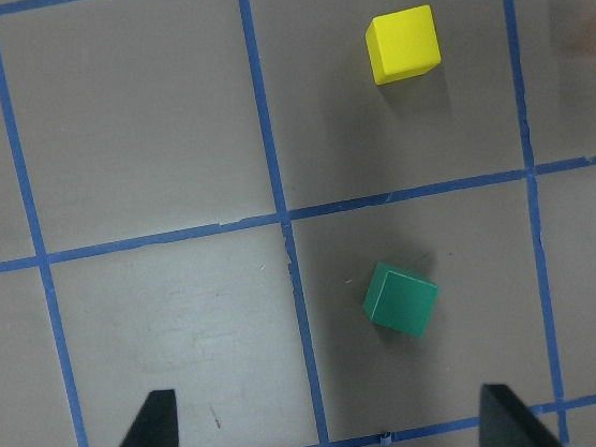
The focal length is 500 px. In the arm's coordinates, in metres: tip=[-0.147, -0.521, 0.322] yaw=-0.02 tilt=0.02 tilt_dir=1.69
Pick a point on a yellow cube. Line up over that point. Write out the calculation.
Yellow cube: pixel (401, 38)
Where the gripper would land: (300, 250)
Gap right in the picture ≈ 0.086 m
Gap up in the picture ≈ 0.189 m
Picture right, in the arm's axes = (cos(yaw), sin(yaw)) = (cos(-0.02), sin(-0.02)) = (1.000, -0.020)
Picture up, in the arm's axes = (-sin(yaw), cos(yaw)) = (0.020, 1.000)
Move = gap right × picture right + gap up × picture up = 0.086 × (1.000, -0.020) + 0.189 × (0.020, 1.000) = (0.090, 0.187) m
Target = tip + move = (-0.147, -0.521) + (0.090, 0.187) = (-0.057, -0.334) m
Length of the move = √(0.090² + 0.187²) = 0.208 m
Lined up before the move (within 0.02 m)? 0.208 ≥ 0.02, so no
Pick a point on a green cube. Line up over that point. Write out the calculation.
Green cube: pixel (401, 298)
Where the gripper would land: (300, 250)
Gap right in the picture ≈ 0.089 m
Gap up in the picture ≈ -0.036 m
Picture right, in the arm's axes = (cos(yaw), sin(yaw)) = (cos(-0.02), sin(-0.02)) = (1.000, -0.020)
Picture up, in the arm's axes = (-sin(yaw), cos(yaw)) = (0.020, 1.000)
Move = gap right × picture right + gap up × picture up = 0.089 × (1.000, -0.020) + (-0.036) × (0.020, 1.000) = (0.088, -0.038) m
Target = tip + move = (-0.147, -0.521) + (0.088, -0.038) = (-0.059, -0.559) m
Length of the move = √(0.088² + (-0.038)²) = 0.096 m
Lined up before the move (within 0.02 m)? 0.096 ≥ 0.02, so no
